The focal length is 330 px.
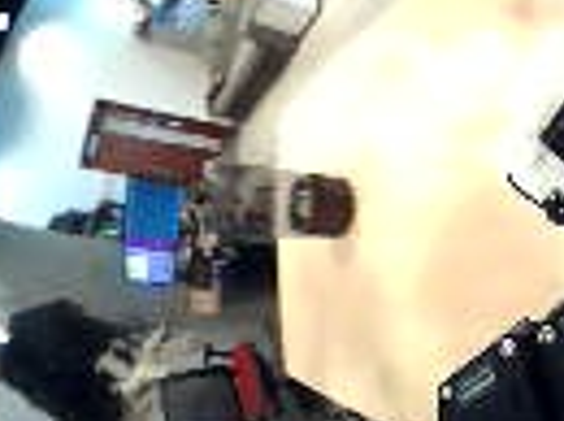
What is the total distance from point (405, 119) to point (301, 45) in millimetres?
2874

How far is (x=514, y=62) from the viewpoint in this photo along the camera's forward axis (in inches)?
11.42

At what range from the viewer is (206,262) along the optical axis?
1.641 meters

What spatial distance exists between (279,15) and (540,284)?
3.113 metres

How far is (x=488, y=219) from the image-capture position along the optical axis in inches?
13.29

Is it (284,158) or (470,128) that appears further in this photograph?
(284,158)

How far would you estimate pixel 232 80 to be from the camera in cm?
376.4

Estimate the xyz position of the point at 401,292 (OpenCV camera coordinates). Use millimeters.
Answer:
(172, 132, 485)

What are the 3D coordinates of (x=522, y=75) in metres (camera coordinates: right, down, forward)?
(0.267, -0.148, 0.281)

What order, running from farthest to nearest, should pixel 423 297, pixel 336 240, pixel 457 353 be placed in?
1. pixel 336 240
2. pixel 423 297
3. pixel 457 353

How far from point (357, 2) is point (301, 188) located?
2.164 metres

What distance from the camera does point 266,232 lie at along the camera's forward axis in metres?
0.580

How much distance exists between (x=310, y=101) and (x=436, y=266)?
577 millimetres

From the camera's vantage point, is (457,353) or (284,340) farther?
(284,340)

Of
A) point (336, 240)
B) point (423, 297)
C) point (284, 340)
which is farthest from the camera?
point (284, 340)

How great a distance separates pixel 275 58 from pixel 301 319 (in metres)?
3.167

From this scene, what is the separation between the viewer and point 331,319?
68.5 cm

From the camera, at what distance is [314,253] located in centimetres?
76.2

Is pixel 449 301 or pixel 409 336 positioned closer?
pixel 449 301

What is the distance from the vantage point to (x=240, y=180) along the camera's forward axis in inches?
21.60

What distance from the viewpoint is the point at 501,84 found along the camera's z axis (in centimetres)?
31.1

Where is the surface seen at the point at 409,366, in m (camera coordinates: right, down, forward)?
(0.171, 0.245, 0.465)

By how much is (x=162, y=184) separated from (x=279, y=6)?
1.830 metres
